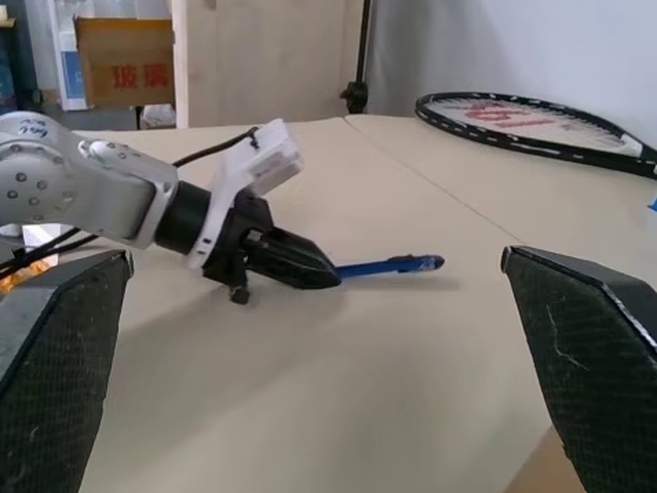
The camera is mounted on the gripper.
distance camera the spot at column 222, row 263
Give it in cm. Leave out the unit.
36.1

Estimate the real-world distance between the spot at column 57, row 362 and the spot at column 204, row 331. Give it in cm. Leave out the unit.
28.7

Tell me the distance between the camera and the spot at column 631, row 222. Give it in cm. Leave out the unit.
55.0

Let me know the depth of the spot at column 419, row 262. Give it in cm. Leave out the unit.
41.7

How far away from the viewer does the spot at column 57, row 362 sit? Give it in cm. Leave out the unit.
6.9

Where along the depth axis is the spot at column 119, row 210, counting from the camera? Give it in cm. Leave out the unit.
32.5

